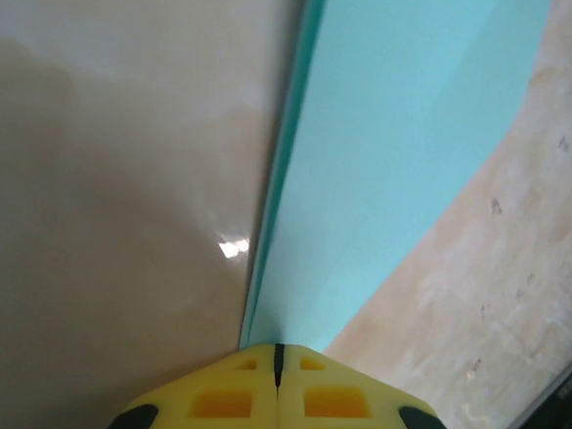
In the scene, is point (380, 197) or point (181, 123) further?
point (380, 197)

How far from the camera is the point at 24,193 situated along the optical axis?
0.168 feet

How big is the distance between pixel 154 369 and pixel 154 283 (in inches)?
0.75

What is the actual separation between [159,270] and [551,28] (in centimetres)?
14.2

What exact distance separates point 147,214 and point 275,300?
38 millimetres

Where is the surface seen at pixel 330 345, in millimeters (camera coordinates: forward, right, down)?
(108, 13, 37)

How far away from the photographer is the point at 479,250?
0.149 m

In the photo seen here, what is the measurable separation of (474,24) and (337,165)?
2.16 inches

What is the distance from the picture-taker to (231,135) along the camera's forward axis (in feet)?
0.223

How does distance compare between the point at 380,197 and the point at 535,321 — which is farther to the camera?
the point at 535,321

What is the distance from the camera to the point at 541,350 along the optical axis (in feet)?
0.882

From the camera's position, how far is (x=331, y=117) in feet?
0.262

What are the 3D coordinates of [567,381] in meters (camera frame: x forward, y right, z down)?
(0.368, 0.270, 0.160)

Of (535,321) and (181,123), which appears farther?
(535,321)

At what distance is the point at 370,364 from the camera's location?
0.125 m

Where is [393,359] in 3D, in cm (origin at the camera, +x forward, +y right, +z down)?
(13.5, 3.8, 5.1)

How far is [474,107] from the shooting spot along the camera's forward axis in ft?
0.371

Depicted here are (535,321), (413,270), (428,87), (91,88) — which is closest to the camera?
(91,88)

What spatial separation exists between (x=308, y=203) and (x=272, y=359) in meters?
0.034

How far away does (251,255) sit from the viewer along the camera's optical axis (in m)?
0.079

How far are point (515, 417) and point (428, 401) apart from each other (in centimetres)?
18.4

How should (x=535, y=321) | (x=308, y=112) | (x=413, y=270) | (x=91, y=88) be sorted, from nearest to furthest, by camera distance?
(x=91, y=88), (x=308, y=112), (x=413, y=270), (x=535, y=321)

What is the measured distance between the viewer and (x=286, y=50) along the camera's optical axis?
0.228ft
